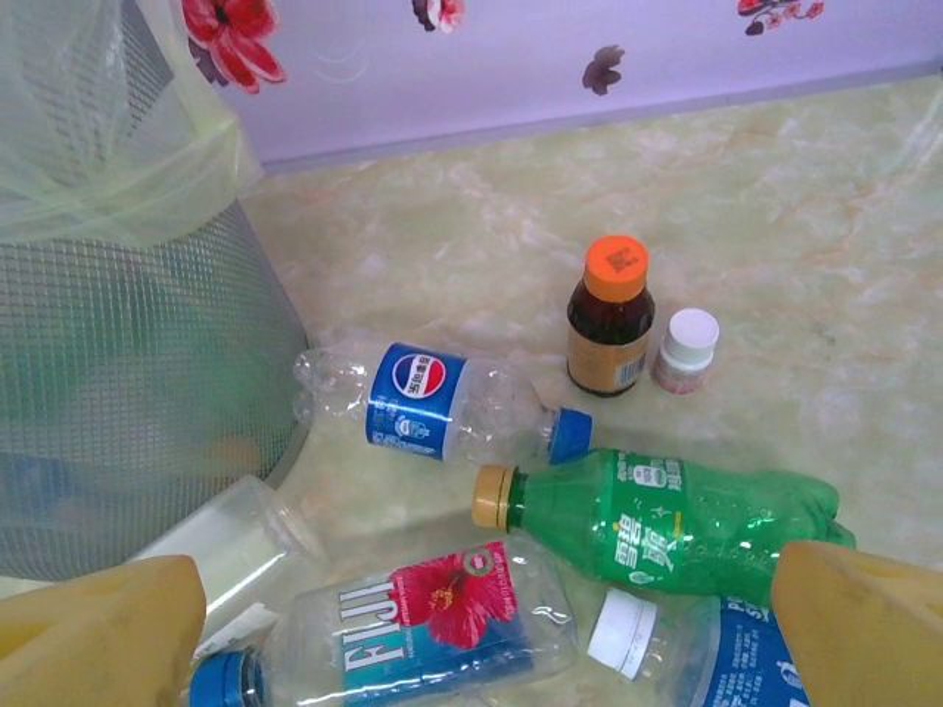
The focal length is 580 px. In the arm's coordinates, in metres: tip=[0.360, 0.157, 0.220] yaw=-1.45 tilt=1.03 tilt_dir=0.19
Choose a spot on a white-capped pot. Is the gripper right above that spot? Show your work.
White-capped pot: pixel (685, 351)
Where the gripper would land: (538, 675)
Error right in the image: about 0.088 m
Error up in the image: about 0.144 m
Image right, in the arm's axes = (cos(yaw), sin(yaw)) = (cos(-1.45), sin(-1.45)) = (0.121, -0.993)
Image up, in the arm's axes = (-sin(yaw), cos(yaw)) = (0.993, 0.121)
Move = error right * image right + error up * image up = 0.088 * (0.121, -0.993) + 0.144 * (0.993, 0.121) = (0.154, -0.070) m
New position = tip + move = (0.360, 0.157) + (0.154, -0.070) = (0.514, 0.087) m
Distance to move = sqrt(0.154^2 + (-0.070)^2) = 0.169 m
Lined up (within 0.02 m)? 0.169 >= 0.02, so no
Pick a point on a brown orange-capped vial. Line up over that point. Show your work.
Brown orange-capped vial: pixel (610, 317)
Where the gripper would land: (538, 675)
Error right in the image: about 0.048 m
Error up in the image: about 0.147 m
Image right, in the arm's axes = (cos(yaw), sin(yaw)) = (cos(-1.45), sin(-1.45)) = (0.121, -0.993)
Image up, in the arm's axes = (-sin(yaw), cos(yaw)) = (0.993, 0.121)
Move = error right * image right + error up * image up = 0.048 * (0.121, -0.993) + 0.147 * (0.993, 0.121) = (0.152, -0.030) m
New position = tip + move = (0.360, 0.157) + (0.152, -0.030) = (0.512, 0.127) m
Distance to move = sqrt(0.152^2 + (-0.030)^2) = 0.155 m
Lined up before the move (within 0.02 m)? 0.155 >= 0.02, so no
